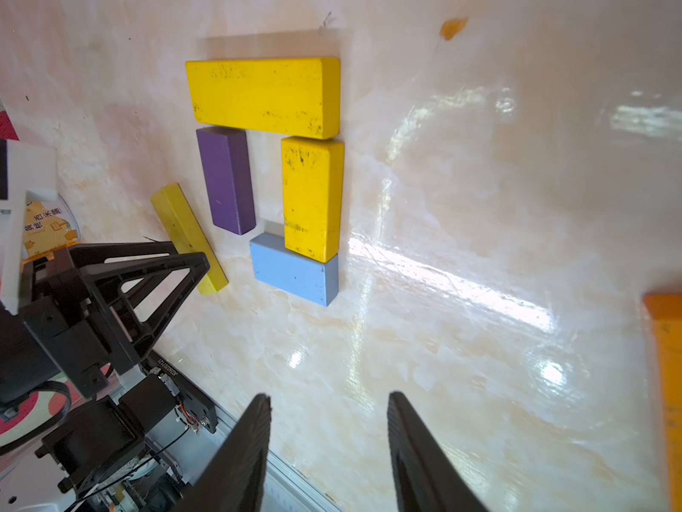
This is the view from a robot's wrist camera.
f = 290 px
- Depth check: which is nearer the camera, the point at (630, 426) or the point at (166, 37)?
- the point at (630, 426)
- Is the point at (221, 271) nearer the camera than the point at (397, 364) is?
- nope
- For this image, determine the depth of the point at (527, 264).
- 0.125 metres
- When you look at this picture and think about how far things are from the camera, which would you say is nearer, the point at (149, 46) or the point at (322, 202)?
- the point at (322, 202)
